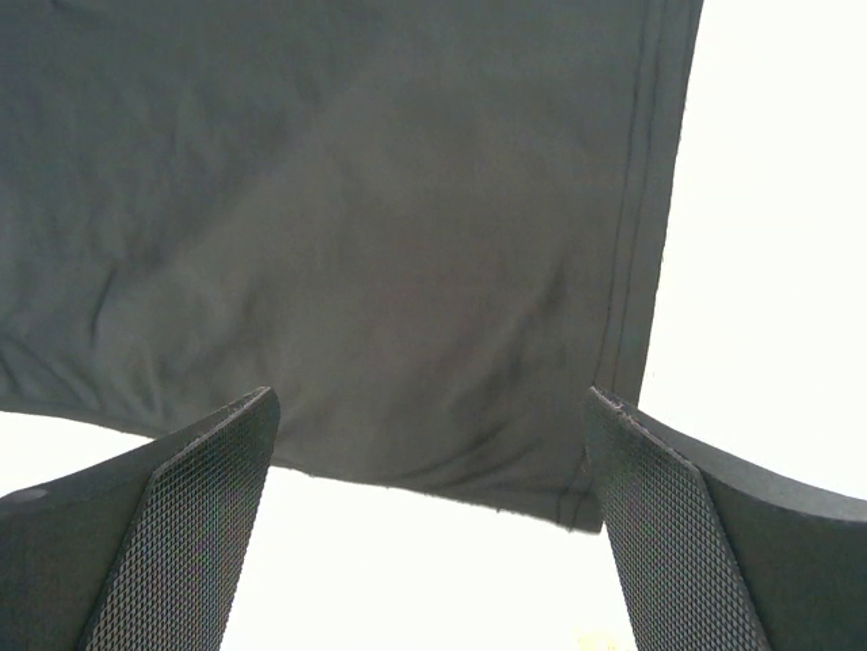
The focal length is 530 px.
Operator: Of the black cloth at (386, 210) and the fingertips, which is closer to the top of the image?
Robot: the black cloth at (386, 210)
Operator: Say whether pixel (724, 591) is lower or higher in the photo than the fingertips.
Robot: lower
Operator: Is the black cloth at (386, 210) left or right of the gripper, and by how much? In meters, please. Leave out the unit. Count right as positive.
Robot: -0.021
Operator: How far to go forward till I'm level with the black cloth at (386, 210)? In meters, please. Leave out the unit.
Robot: 0.118
